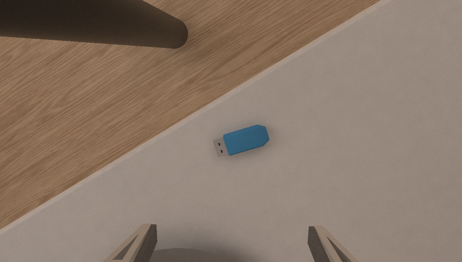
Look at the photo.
Is pixel (413,63) right of the gripper or left of it?
1. right 2. left
Answer: 1
From the TCP, which is closer: pixel (216,206) or the plug?
1. the plug 2. pixel (216,206)
Answer: 1
How far must you still advance to be level with pixel (461,86)?
1. 0.13 m 2. 0.26 m
Answer: 1
Tell me the horizontal and vertical moves to align the end effector with pixel (461,86).
1. right: 0.17 m / down: 0.05 m 2. left: 0.17 m / down: 0.05 m 3. right: 0.17 m / up: 0.05 m 4. left: 0.17 m / up: 0.05 m
Answer: 3
What is the forward (approach-axis) distance from the jaw tips to pixel (413,63)?
1. 0.25 m 2. 0.13 m 3. 0.99 m 4. 0.50 m
Answer: 2
